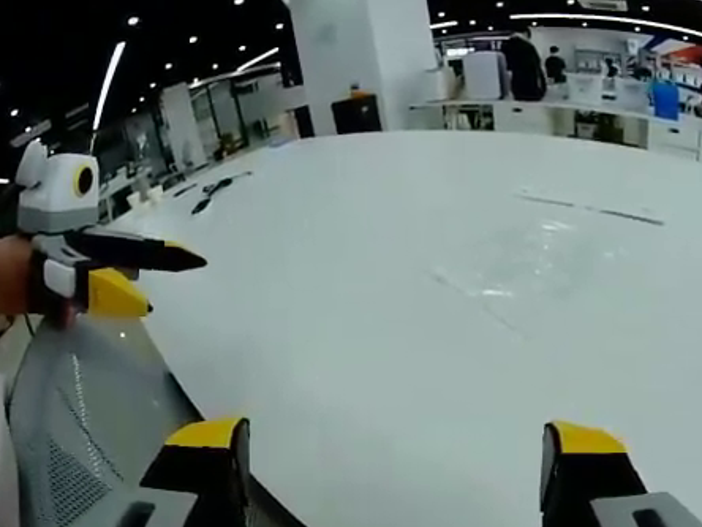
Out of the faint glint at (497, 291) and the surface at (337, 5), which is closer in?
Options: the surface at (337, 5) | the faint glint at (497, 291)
the faint glint at (497, 291)
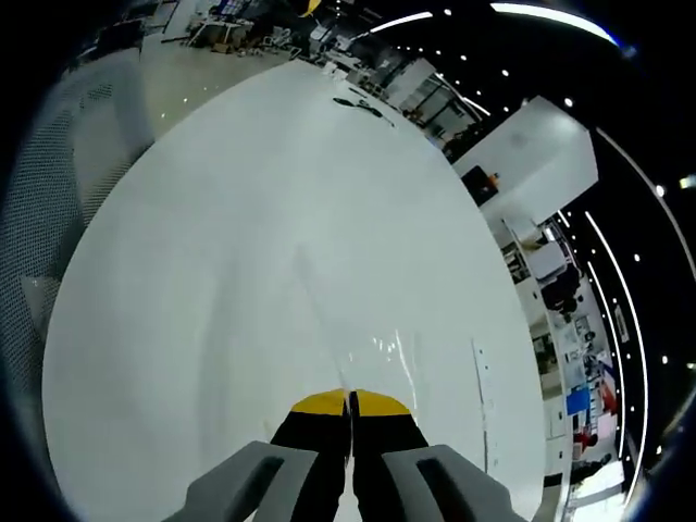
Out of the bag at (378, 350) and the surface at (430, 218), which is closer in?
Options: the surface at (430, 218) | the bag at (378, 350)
the bag at (378, 350)
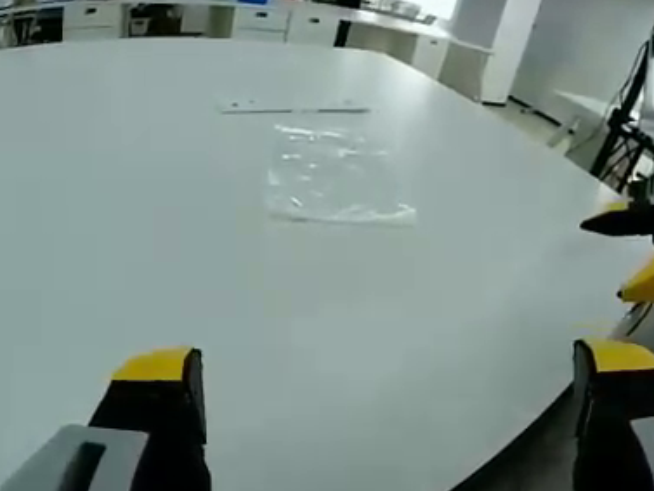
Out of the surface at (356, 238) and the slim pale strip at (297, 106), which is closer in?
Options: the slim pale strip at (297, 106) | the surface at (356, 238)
the surface at (356, 238)
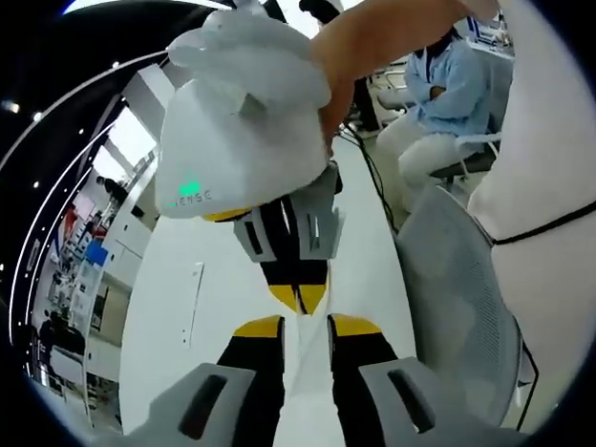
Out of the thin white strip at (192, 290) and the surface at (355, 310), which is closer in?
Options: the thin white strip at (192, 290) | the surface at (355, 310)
the surface at (355, 310)
